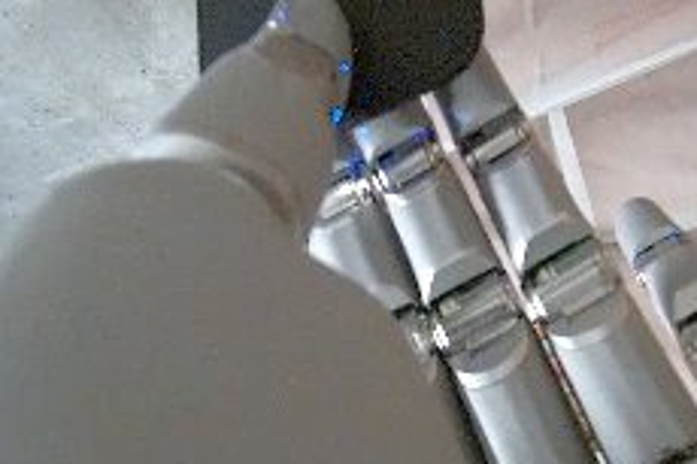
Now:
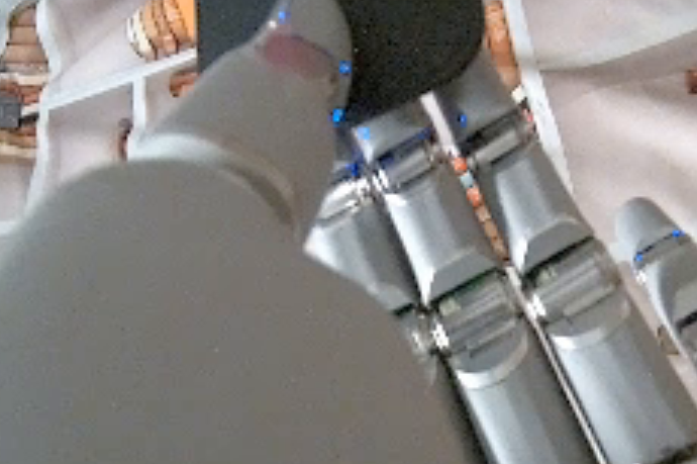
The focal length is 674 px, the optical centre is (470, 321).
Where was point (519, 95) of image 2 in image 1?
hidden
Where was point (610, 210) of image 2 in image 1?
hidden
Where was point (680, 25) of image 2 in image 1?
out of view
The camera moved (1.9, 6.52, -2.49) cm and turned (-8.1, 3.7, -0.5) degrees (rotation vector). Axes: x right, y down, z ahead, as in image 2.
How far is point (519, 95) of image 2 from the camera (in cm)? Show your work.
In image 1: hidden, so can't triangulate
Depth ≈ 62.5 cm
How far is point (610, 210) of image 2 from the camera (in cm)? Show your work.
In image 1: hidden, so can't triangulate
Depth ≈ 57.5 cm
